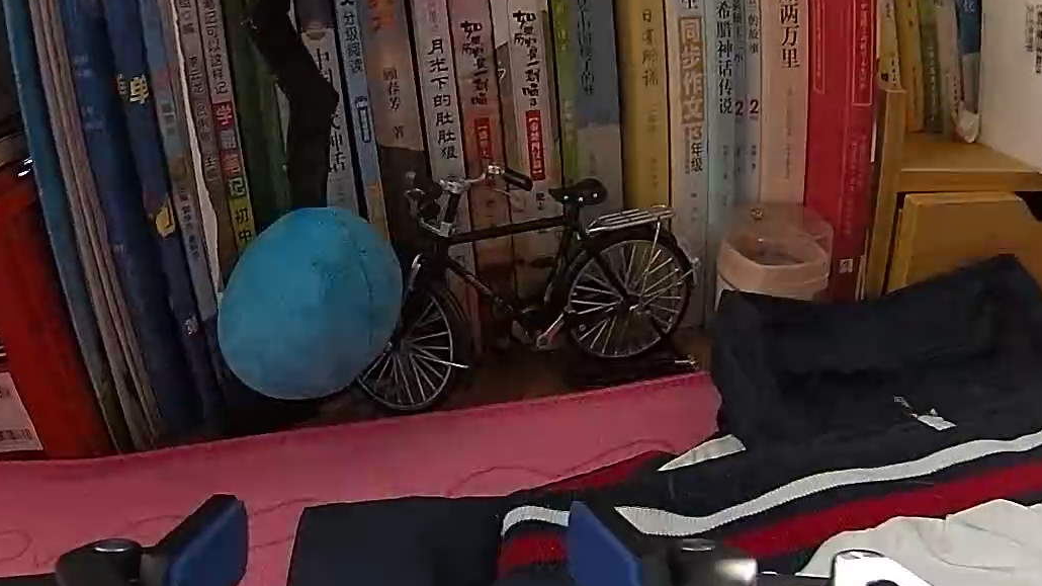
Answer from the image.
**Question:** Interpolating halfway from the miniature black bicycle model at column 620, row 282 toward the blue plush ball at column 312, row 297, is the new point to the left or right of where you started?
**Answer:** left

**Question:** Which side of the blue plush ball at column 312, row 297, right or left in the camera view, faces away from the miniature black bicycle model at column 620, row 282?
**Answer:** left

